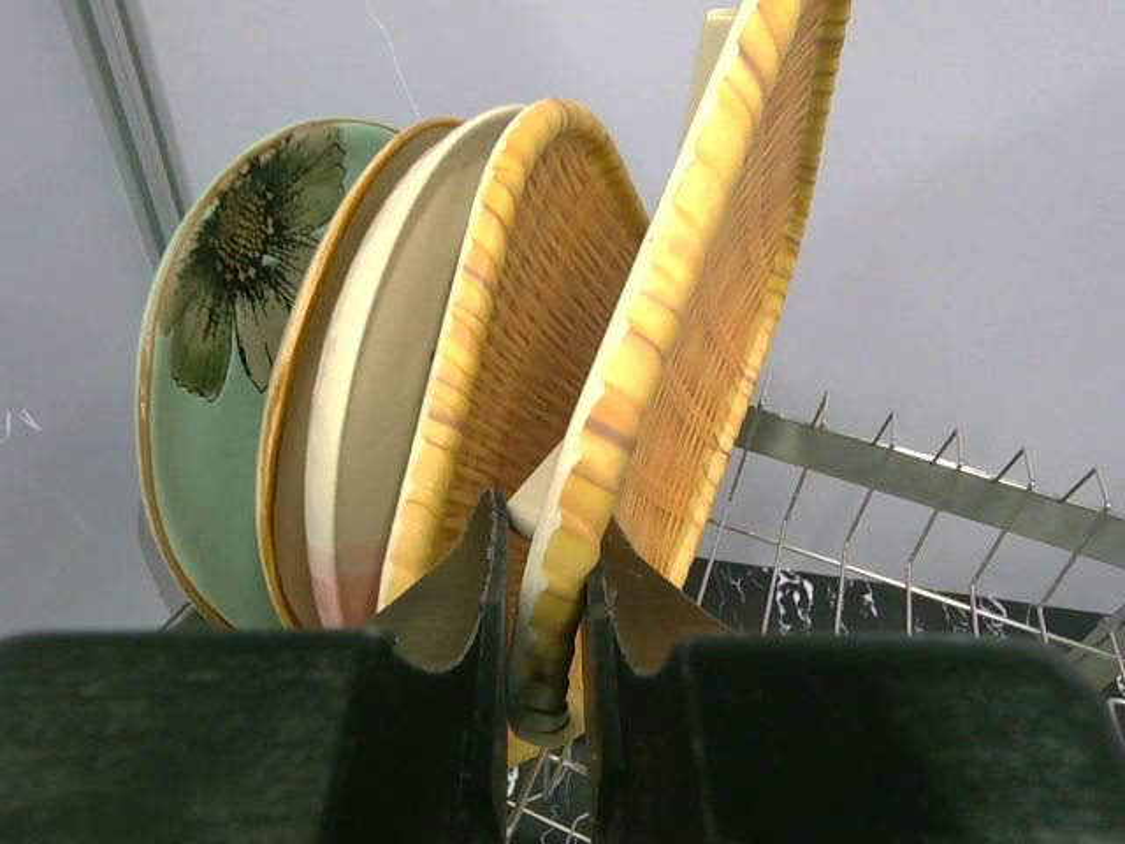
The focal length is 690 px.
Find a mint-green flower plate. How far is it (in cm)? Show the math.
Pixel: (239, 250)
Edge pixels: (184, 590), (292, 125)
Span in pixels = sqrt((292 - 184)^2 + (590 - 125)^2) = 477 px
Physical span: about 14.1 cm
Depth = focal length * physical span / span in pixels = 690 * 14.1 / 477 = 20.4 cm
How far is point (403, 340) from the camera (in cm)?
16.0
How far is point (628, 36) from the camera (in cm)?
41.9
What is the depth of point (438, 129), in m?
0.208
